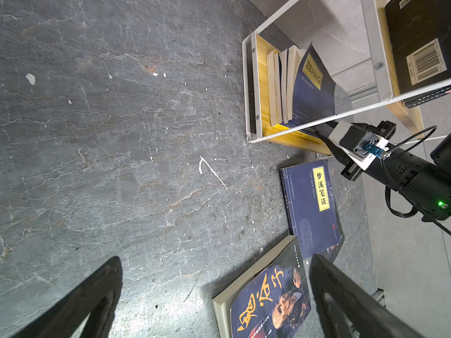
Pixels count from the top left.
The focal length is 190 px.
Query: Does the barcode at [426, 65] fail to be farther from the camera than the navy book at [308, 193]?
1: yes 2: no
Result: 1
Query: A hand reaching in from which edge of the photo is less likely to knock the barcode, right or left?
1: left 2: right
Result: 1
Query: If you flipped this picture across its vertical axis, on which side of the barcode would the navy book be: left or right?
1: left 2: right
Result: 2
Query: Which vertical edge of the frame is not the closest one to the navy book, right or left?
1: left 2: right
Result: 1
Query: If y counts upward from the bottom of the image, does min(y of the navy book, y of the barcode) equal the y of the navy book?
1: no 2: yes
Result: 2
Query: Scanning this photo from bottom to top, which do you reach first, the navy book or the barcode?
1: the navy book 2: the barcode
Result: 1
